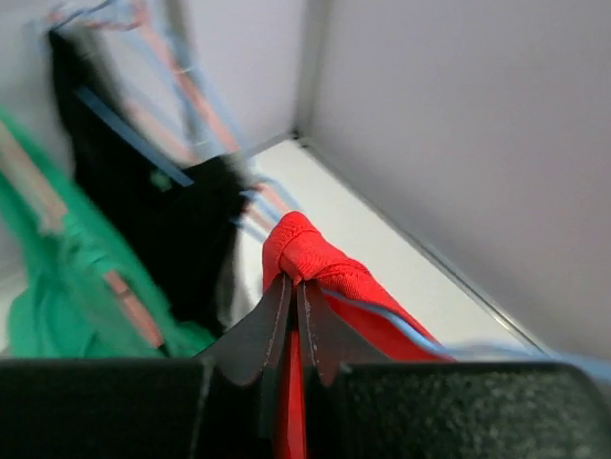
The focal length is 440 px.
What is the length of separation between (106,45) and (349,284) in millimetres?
449

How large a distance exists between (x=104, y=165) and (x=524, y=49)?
0.510 metres

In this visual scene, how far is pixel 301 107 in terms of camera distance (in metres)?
0.887

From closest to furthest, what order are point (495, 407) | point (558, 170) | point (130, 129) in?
point (495, 407) < point (130, 129) < point (558, 170)

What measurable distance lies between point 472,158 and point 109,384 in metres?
0.680

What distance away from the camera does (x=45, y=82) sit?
0.522 m

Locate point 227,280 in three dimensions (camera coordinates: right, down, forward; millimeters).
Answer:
(-90, 58, 498)

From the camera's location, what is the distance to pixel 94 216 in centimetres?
50.0

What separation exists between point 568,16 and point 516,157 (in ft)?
0.596

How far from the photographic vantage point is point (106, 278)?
297 millimetres

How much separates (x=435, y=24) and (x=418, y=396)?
0.652 meters

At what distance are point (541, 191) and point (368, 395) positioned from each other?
643mm

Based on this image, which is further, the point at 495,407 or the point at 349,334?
the point at 349,334

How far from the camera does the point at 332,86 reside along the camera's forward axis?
2.638 feet

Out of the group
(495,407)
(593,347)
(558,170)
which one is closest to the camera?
(495,407)

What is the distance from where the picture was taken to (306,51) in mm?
788

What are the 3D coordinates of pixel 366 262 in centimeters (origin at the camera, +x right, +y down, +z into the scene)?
(10.1, 5.5, 72.5)

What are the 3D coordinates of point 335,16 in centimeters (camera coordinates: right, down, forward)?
(4.9, -35.3, 71.7)

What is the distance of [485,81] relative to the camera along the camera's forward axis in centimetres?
57.5

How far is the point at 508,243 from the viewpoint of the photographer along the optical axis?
671 millimetres

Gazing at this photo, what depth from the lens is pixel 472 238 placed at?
72.2 cm

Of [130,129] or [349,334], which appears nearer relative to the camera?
[349,334]

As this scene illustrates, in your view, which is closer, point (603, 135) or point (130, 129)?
point (130, 129)
